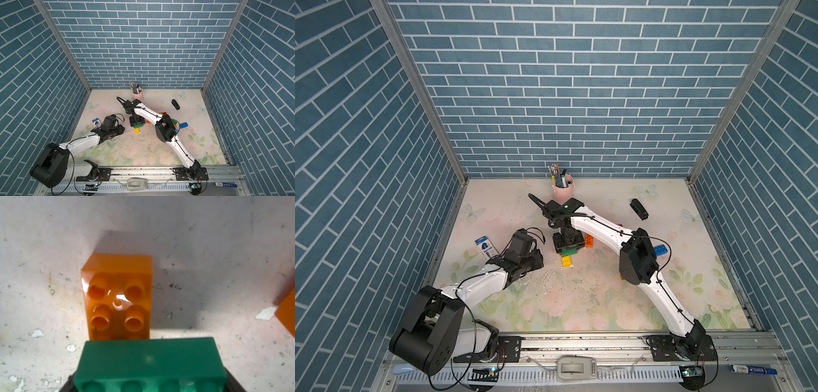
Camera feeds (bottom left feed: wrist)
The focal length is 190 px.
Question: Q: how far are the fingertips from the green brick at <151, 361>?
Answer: 0.021m

